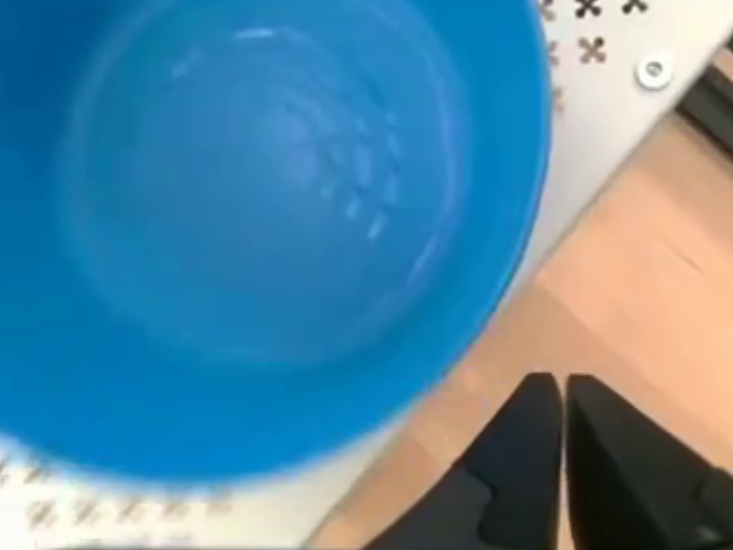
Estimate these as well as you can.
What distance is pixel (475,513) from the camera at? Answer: That's 6.2 centimetres.
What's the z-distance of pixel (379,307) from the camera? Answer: Somewhere near 14.1 centimetres.
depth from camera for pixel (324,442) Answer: Maybe 11.4 centimetres.
